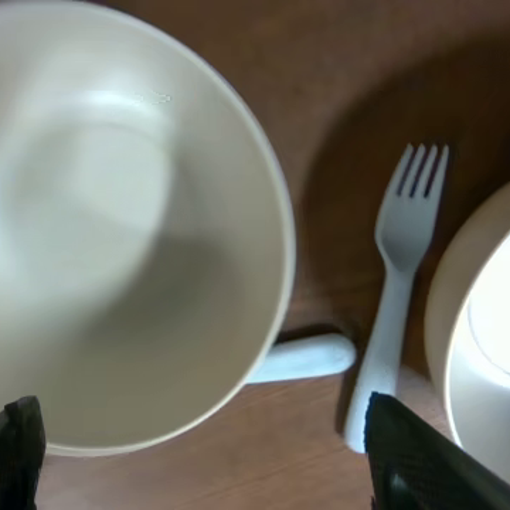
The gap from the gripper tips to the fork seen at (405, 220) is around 7 in.
